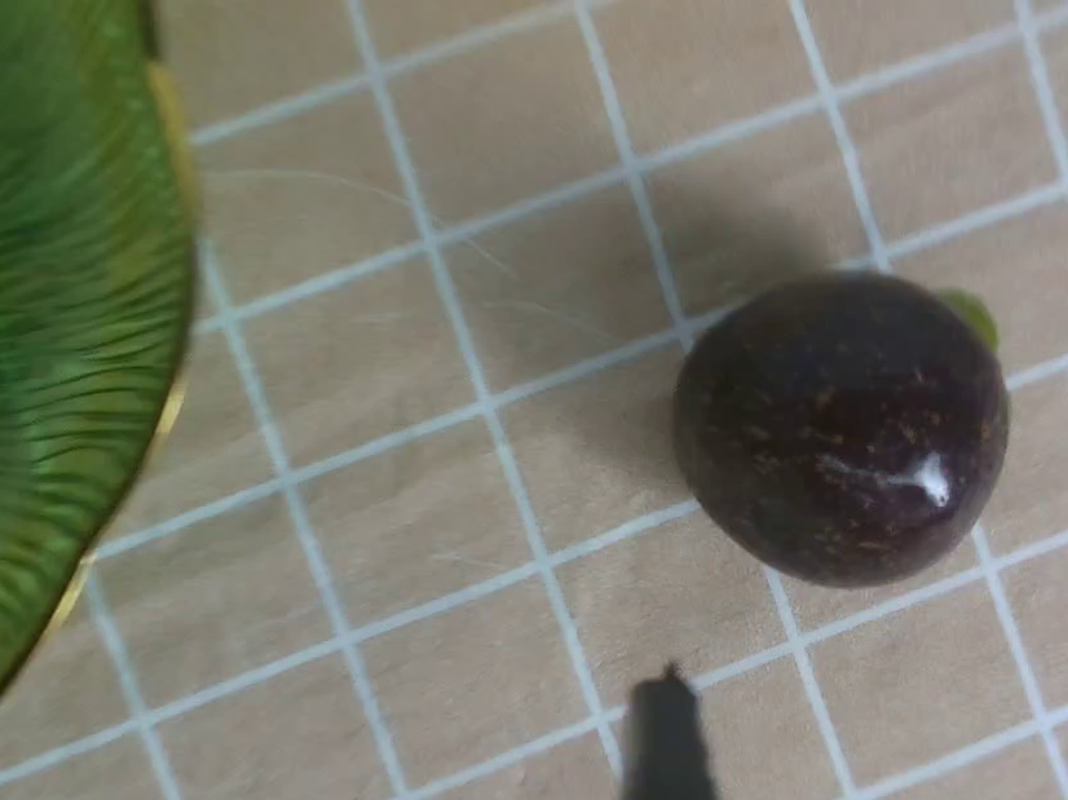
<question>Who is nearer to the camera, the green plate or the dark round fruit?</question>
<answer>the dark round fruit</answer>
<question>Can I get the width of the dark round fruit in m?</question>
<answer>approx. 0.066 m</answer>
